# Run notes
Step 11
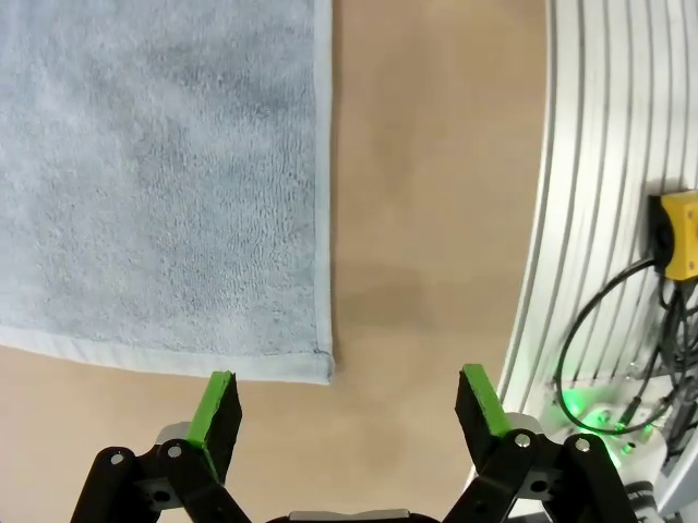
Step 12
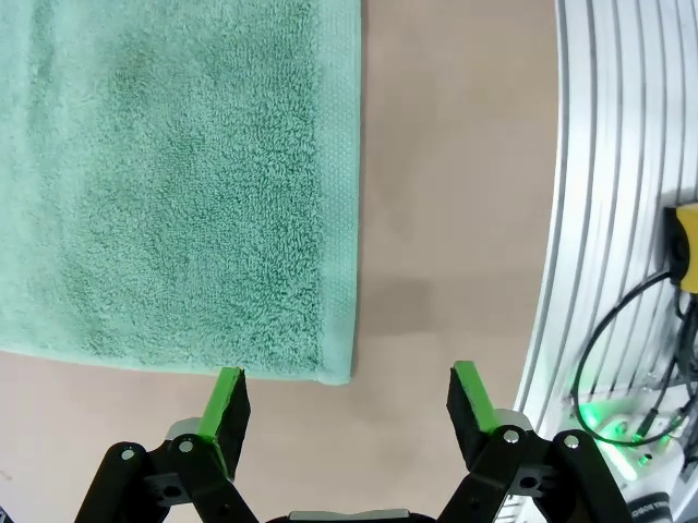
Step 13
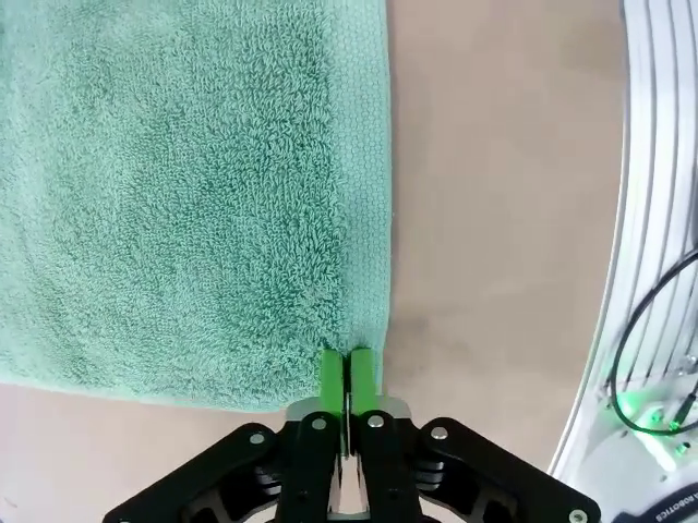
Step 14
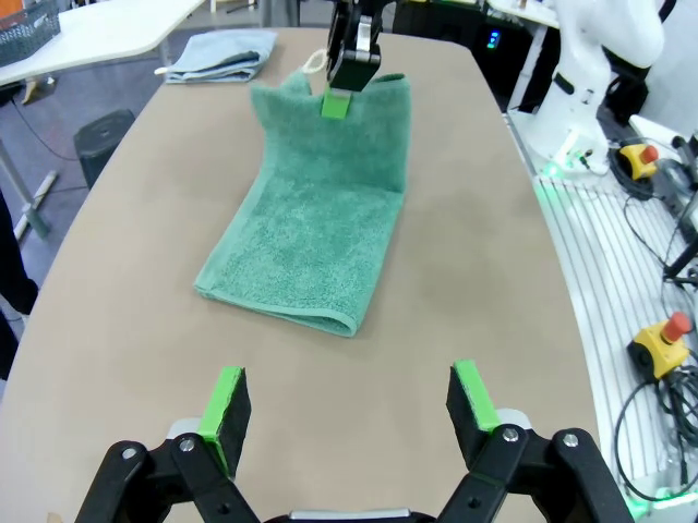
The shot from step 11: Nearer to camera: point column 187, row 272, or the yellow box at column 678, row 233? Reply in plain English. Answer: It looks like point column 187, row 272 is nearer.
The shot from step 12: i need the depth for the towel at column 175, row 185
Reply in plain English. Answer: The camera is 0.172 m from the towel at column 175, row 185.
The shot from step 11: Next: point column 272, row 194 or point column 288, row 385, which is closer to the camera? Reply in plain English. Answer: point column 272, row 194
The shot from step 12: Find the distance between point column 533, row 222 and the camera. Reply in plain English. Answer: Maybe 0.172 m.
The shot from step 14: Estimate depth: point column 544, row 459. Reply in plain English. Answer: 0.087 m.
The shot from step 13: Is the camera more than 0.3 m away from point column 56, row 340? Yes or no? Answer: no
